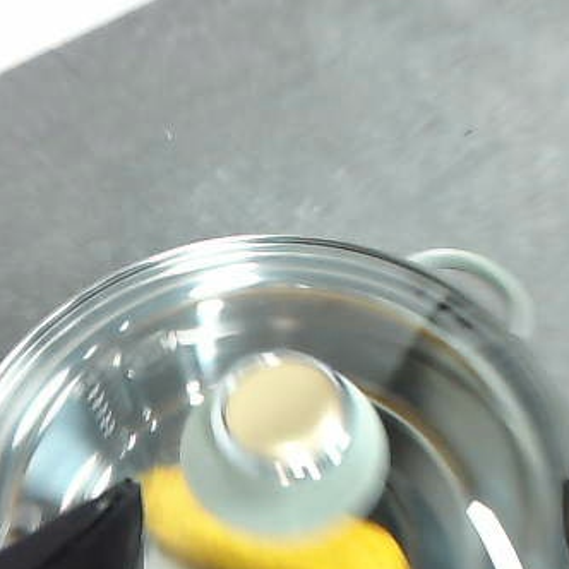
(1) By how much should the gripper move forward to bring its tips level with the lid at pixel [324, 389]? I need it in metres.
Solution: 0.124 m
(2) How far do the fingertips need to slide left or right to match up with the lid at pixel [324, 389]? I need it in metres.
Solution: 0.010 m left
